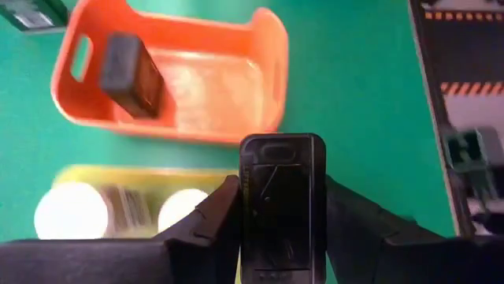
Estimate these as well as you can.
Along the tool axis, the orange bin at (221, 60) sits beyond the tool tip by 9.9 in.
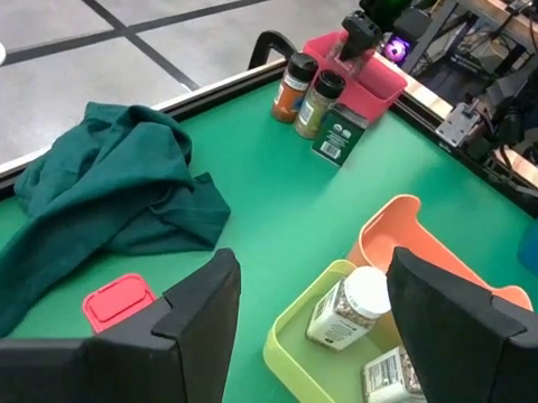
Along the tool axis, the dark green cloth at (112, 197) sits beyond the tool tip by 9.9 in.
